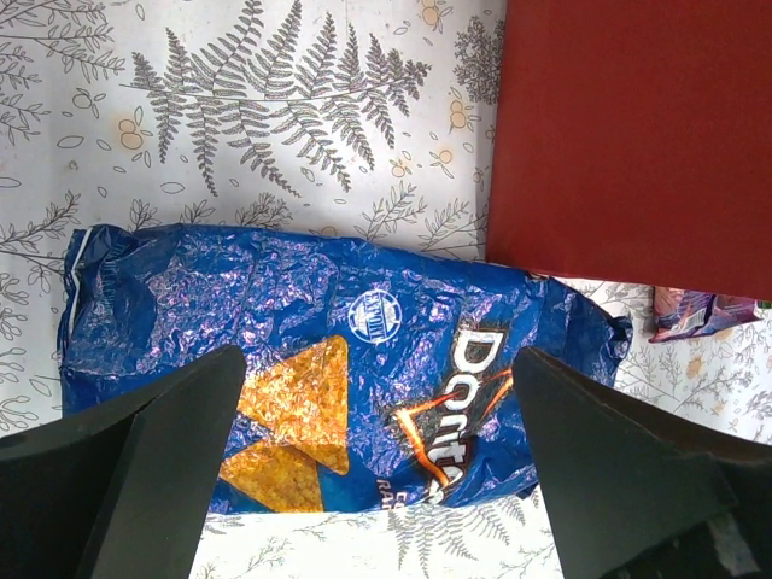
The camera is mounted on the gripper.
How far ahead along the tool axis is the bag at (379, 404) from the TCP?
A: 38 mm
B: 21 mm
A: 38 mm
